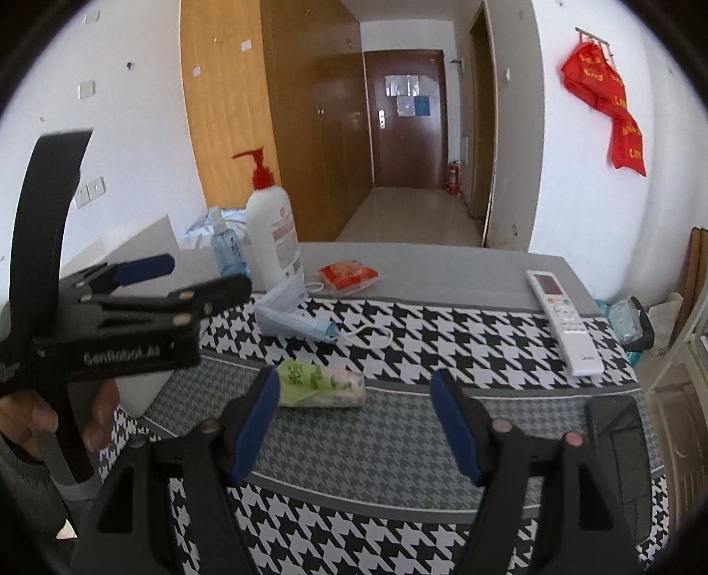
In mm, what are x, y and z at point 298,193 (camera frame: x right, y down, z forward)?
(-335, -647, 1521)

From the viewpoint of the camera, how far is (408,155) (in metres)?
3.220

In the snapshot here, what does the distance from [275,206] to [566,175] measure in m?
1.223

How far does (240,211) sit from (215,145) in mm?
441

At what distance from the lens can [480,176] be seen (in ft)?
7.209

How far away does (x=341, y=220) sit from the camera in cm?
237.4

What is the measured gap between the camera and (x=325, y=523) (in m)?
0.142

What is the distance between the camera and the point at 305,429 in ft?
0.682

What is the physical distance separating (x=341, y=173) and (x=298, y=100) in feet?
3.278

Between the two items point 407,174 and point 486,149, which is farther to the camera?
point 407,174

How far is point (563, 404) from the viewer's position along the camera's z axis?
18.6 centimetres

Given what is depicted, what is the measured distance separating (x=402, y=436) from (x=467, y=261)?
298mm

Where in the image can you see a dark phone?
[619,442]

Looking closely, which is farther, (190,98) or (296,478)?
(190,98)

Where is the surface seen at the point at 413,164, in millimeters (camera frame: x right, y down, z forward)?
(791, -1848, 3279)

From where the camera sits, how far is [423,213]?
2.665 meters

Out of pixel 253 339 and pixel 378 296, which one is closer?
pixel 253 339

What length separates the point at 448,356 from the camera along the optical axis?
256 mm
